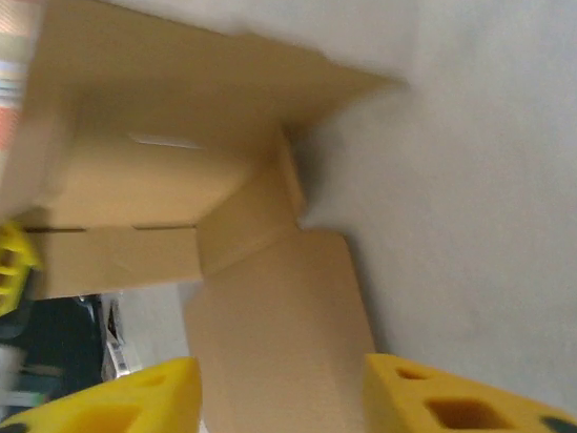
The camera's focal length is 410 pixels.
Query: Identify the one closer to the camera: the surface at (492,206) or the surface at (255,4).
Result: the surface at (492,206)
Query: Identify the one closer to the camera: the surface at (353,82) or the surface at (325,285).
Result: the surface at (353,82)
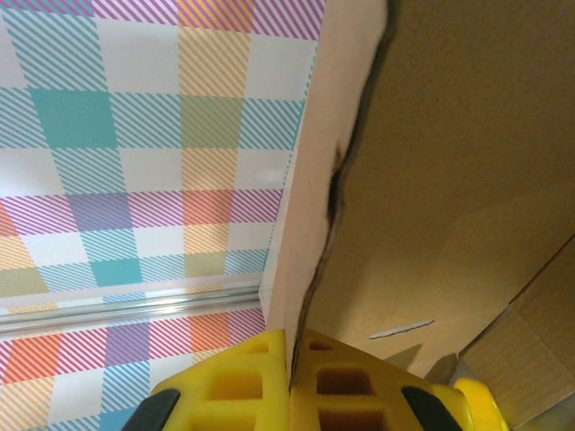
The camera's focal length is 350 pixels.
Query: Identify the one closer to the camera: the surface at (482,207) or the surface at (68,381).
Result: the surface at (482,207)
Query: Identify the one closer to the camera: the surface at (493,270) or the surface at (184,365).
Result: the surface at (493,270)
